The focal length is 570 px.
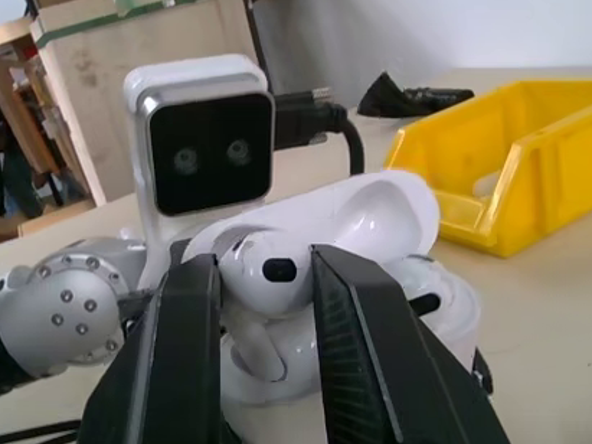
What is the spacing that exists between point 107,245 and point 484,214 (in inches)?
10.22

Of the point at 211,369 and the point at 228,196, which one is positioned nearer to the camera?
the point at 211,369

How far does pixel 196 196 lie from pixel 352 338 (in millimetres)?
122

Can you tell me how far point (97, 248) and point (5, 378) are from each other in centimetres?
7.4

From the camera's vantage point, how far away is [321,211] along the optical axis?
160mm

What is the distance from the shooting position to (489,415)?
65 millimetres

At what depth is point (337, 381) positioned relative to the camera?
76 mm

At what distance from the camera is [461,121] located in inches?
19.29

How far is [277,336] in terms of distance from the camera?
111mm

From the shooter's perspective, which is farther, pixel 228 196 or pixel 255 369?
pixel 228 196

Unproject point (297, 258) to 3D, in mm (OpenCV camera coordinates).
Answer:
(0, 7, 101)

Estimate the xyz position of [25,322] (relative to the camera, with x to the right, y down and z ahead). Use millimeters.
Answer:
(-121, 45, 243)

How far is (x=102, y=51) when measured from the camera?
3.660ft

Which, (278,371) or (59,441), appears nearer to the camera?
(278,371)

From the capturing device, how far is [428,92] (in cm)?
80.2

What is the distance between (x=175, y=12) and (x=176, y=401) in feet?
4.034

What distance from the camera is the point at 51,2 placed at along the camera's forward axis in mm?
1147
